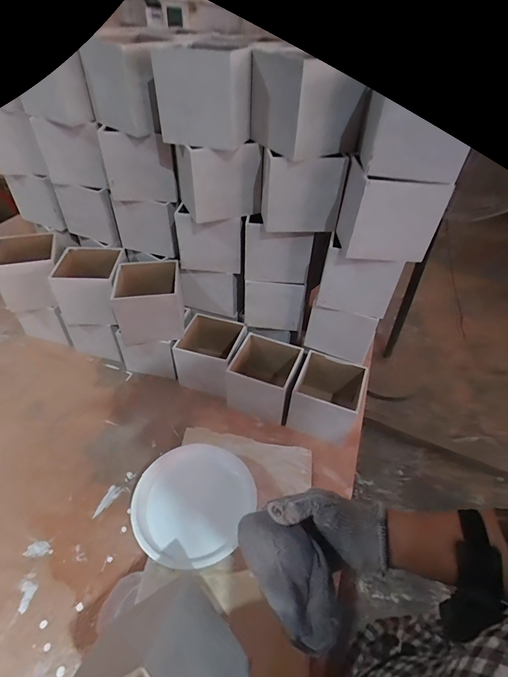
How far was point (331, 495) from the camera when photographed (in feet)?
1.270

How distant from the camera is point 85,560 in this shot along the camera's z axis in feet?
1.680

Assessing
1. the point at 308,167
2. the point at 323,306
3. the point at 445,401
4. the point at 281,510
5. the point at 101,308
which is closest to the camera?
the point at 281,510

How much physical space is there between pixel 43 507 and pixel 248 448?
0.329 meters

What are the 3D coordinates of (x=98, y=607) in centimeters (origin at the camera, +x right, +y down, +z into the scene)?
(-20.4, 35.4, 47.5)

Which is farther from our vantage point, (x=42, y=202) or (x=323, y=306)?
(x=42, y=202)

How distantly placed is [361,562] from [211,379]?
39.9 centimetres

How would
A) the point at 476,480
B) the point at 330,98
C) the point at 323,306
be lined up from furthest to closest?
1. the point at 476,480
2. the point at 323,306
3. the point at 330,98

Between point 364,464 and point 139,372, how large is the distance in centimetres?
93.4

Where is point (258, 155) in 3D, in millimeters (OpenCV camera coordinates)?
(7, -283, 558)

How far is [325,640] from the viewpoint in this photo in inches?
12.70

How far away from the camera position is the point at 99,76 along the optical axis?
538mm

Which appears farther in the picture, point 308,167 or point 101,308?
point 101,308

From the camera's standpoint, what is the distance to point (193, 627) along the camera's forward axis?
1.086 ft

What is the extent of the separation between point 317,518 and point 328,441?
0.272 metres

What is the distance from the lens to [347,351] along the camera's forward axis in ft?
2.152

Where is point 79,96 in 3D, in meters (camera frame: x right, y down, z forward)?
(-0.279, -0.386, 0.578)

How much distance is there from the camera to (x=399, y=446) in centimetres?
136.2

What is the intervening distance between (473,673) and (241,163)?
1.905ft

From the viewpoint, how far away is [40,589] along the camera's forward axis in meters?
0.484

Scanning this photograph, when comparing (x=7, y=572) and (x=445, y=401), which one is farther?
(x=445, y=401)

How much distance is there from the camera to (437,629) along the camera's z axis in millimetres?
366

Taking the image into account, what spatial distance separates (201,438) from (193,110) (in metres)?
0.508
